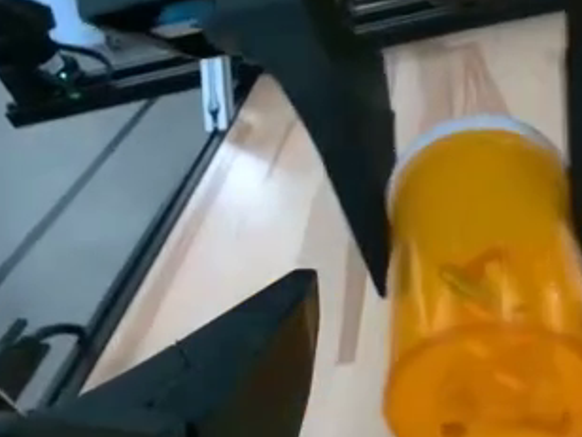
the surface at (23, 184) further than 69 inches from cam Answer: yes
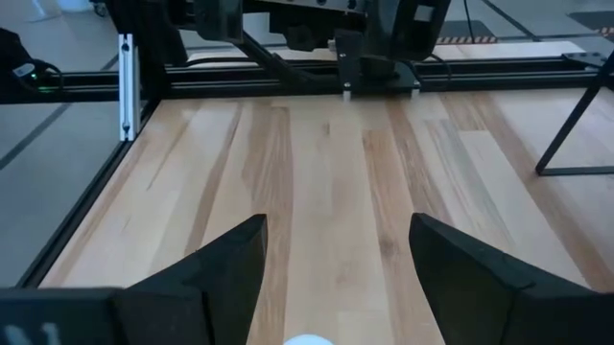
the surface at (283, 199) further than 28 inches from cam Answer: no
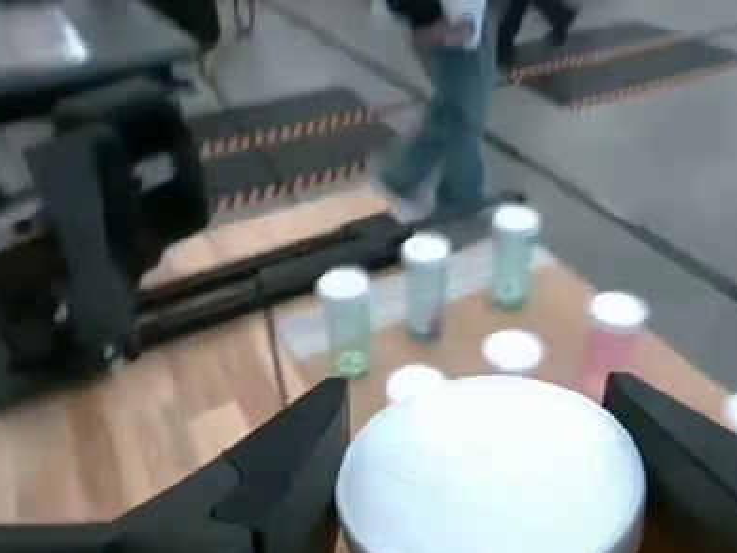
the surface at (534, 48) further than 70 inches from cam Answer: yes
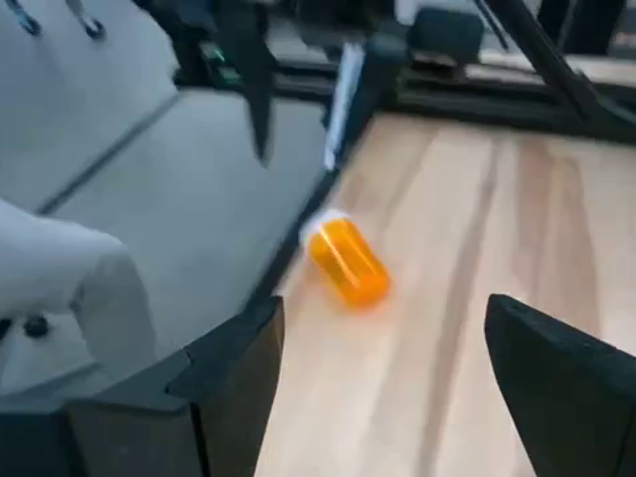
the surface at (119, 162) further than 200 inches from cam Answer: no
